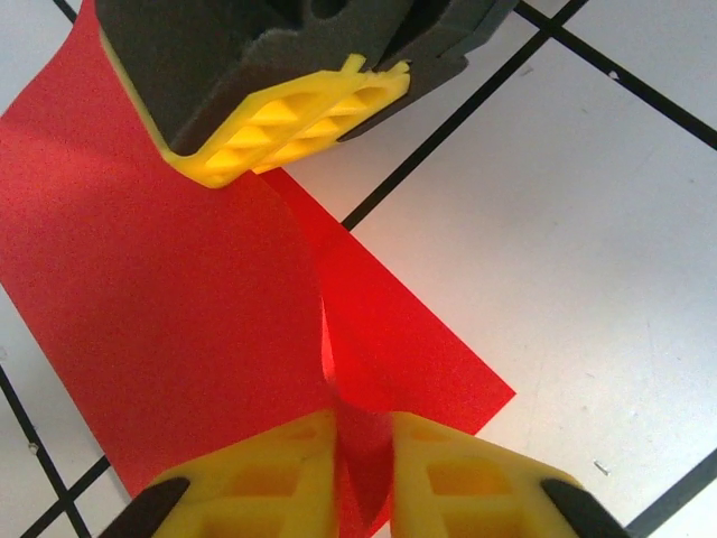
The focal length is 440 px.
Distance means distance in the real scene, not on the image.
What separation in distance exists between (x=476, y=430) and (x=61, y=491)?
0.13 meters

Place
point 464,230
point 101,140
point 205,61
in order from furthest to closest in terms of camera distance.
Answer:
point 101,140, point 464,230, point 205,61

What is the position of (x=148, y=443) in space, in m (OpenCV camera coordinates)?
(-0.062, 0.051, 0.131)

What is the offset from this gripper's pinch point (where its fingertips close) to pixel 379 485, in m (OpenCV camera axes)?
(0.004, 0.017, 0.011)

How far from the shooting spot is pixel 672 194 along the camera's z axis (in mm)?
107

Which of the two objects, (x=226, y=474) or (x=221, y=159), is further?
(x=221, y=159)

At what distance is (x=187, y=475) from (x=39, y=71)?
181 mm

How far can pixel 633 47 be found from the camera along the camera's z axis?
11.5 cm

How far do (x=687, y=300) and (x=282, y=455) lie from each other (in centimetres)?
9.7

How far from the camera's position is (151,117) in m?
0.08

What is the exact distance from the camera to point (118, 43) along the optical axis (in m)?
0.08

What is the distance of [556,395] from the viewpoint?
0.10 meters

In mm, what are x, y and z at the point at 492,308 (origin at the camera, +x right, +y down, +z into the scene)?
(35, 9, 113)

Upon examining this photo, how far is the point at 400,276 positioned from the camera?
12.0 centimetres

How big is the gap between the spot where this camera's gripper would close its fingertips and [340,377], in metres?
0.03

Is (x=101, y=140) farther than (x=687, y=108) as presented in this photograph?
Yes

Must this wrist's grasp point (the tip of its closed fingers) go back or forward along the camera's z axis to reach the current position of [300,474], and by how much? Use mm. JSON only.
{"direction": "back", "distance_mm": 26}

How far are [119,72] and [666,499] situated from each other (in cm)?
14.5

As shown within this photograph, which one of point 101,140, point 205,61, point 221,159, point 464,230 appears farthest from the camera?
point 101,140

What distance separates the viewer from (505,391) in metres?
0.11

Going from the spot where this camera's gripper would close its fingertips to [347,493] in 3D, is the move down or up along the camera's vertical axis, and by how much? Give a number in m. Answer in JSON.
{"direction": "down", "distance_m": 0.022}

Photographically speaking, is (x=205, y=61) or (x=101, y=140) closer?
(x=205, y=61)

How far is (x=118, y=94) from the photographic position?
0.16m

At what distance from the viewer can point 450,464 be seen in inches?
2.81

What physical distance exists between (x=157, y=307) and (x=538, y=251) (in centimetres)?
11.3

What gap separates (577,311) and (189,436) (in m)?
0.11

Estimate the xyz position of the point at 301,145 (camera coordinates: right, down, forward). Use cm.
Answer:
(-1.3, -3.0, 10.6)
